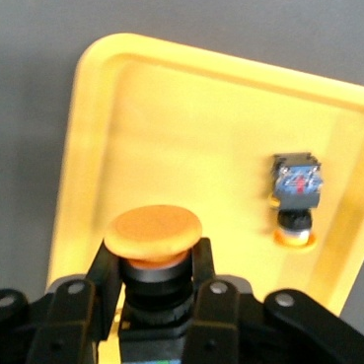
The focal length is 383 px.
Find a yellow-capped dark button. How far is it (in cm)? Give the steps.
Location: (153, 232)
Endpoints: (105, 235), (200, 235)
Span in pixels = 200 − 105 = 95 px
True span ≈ 3.7 cm
Depth = focal length × true span ÷ span in pixels = 383 × 3.7 ÷ 95 = 14.9 cm
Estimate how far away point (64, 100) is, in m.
0.32
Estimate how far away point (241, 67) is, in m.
0.28
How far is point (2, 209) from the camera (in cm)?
35.5
